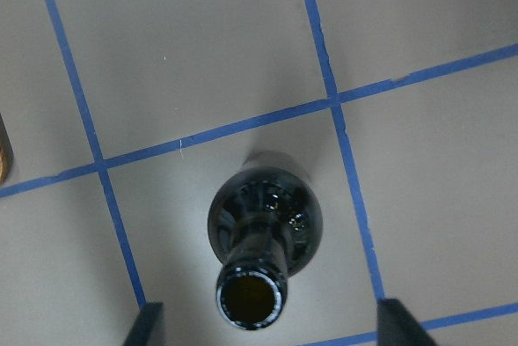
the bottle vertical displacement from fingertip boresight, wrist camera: 12 mm up
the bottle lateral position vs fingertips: 5 mm left
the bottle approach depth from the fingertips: 51 mm
